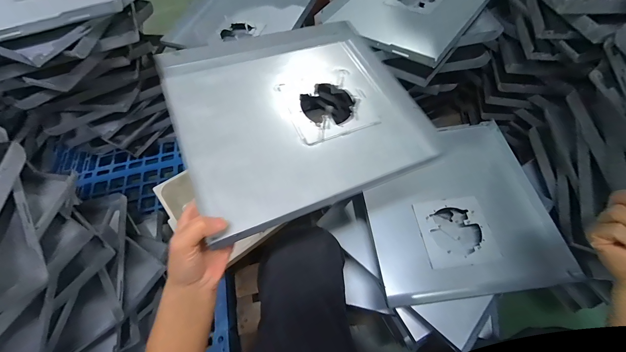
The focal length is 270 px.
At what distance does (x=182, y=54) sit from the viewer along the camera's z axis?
445 mm

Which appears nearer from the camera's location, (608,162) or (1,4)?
(608,162)

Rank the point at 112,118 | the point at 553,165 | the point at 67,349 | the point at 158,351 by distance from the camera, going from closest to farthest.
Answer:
the point at 158,351
the point at 67,349
the point at 553,165
the point at 112,118

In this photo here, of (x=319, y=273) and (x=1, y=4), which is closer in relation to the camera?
(x=319, y=273)

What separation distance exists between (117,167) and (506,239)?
1092mm

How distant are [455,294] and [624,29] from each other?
0.51 m

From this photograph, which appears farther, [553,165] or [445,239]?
[553,165]

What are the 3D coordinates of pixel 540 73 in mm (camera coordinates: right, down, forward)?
(529, -240, 621)

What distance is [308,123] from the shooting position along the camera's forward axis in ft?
1.36

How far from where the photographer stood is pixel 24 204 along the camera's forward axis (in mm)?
393

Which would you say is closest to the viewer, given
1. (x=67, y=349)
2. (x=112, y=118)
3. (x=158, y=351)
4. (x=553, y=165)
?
(x=158, y=351)

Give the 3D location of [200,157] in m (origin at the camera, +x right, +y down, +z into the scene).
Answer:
(-0.153, -0.025, 0.365)

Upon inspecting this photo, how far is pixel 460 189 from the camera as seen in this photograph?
538 mm

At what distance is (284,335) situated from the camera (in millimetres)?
417

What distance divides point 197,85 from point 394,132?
0.33 meters

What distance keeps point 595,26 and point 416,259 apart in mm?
540

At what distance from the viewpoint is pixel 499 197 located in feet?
1.75

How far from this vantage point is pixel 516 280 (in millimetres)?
456

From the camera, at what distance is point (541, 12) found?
22.35 inches

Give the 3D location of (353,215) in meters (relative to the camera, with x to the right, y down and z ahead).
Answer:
(0.086, 0.085, 0.569)

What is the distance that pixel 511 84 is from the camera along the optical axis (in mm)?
667

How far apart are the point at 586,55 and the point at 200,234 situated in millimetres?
758

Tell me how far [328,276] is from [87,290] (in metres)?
0.46
